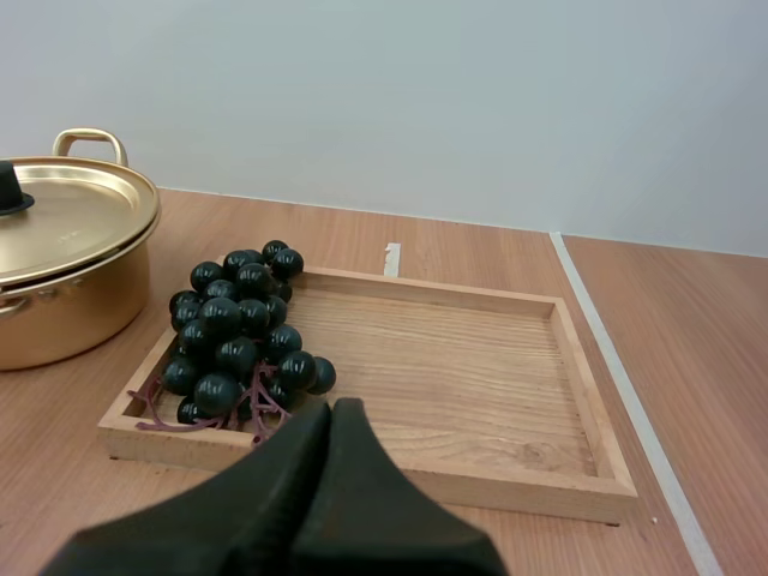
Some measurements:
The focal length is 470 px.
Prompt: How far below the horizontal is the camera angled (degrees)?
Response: 35°

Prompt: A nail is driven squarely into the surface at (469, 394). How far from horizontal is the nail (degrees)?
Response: 90°

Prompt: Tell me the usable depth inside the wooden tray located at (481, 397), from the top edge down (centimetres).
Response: 1.6 centimeters

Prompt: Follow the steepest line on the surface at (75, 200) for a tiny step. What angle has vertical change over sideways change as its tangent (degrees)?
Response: 11°

